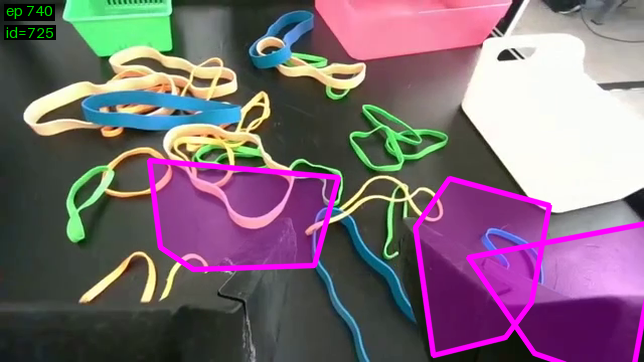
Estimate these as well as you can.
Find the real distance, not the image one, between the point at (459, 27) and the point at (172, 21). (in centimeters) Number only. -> 41.6
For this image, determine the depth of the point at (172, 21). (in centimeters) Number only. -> 47.8
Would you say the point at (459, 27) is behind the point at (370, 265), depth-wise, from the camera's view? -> yes
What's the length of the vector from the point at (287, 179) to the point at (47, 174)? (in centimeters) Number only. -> 22.2
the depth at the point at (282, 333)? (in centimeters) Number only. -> 23.7
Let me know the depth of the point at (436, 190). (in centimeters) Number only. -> 33.1
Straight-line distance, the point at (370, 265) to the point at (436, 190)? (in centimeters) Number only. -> 11.2
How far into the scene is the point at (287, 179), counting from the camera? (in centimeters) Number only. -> 32.2
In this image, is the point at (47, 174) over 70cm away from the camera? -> no
